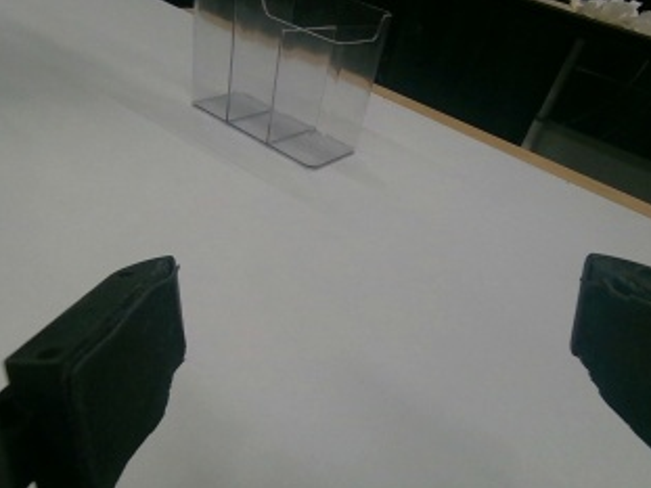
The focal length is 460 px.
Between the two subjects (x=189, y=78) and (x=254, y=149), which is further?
(x=189, y=78)

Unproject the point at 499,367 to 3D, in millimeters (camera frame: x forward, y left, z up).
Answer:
(206, -80, -57)

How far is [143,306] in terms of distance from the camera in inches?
2.95

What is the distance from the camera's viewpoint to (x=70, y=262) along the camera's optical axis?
0.202 metres

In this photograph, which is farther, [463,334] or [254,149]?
[254,149]

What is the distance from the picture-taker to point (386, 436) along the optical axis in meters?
0.166

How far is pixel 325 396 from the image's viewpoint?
0.572 ft

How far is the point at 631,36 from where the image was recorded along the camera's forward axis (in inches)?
36.82

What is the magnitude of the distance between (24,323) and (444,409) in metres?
0.165

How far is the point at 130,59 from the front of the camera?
41.3 centimetres

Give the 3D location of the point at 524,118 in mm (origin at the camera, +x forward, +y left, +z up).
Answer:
(1585, -703, 443)

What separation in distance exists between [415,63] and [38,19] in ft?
4.623

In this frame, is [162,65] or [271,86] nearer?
[271,86]

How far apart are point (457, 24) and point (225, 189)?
1515 mm

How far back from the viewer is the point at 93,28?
1.501 feet

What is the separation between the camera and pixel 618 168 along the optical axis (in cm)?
152.4

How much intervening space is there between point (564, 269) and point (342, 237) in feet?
0.482
